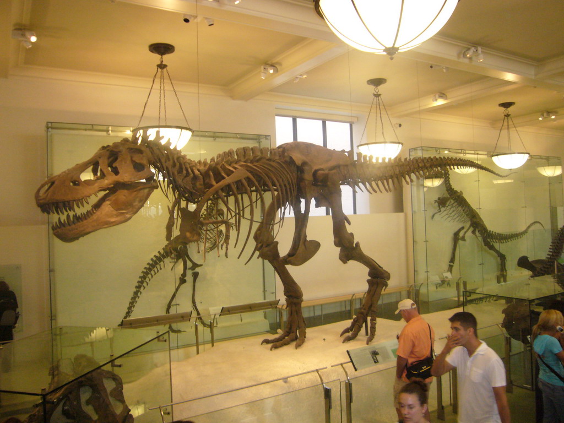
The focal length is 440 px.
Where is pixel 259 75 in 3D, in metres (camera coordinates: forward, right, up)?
(6.24, -0.32, 1.92)

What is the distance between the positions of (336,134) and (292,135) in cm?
104

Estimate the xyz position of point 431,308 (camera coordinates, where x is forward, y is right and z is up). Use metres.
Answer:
(6.96, 2.36, -1.53)

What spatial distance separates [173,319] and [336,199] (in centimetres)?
223

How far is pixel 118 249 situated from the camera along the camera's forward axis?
17.9 ft

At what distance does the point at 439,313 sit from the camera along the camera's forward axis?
6.85 metres

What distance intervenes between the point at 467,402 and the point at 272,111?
571 cm

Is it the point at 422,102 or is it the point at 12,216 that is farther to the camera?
the point at 422,102

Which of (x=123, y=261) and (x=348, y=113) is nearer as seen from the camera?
(x=123, y=261)

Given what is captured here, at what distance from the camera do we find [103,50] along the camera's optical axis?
17.4ft

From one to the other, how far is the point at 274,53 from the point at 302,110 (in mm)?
2399

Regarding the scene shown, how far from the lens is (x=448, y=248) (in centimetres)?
836

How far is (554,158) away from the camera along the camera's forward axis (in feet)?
33.2

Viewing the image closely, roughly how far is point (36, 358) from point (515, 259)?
9.09 meters

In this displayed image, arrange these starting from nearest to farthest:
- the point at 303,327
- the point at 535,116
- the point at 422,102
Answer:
the point at 303,327 → the point at 422,102 → the point at 535,116

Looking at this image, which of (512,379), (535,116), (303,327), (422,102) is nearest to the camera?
(512,379)

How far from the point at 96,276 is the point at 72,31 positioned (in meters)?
2.79

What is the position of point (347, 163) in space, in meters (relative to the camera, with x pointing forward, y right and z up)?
(5.00, 0.75, 0.55)

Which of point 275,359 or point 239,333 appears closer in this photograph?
point 275,359

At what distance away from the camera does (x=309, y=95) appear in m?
7.72

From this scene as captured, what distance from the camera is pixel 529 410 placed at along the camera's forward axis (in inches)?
136

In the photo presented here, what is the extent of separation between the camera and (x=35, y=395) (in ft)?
5.66

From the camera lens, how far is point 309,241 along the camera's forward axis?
4.78m
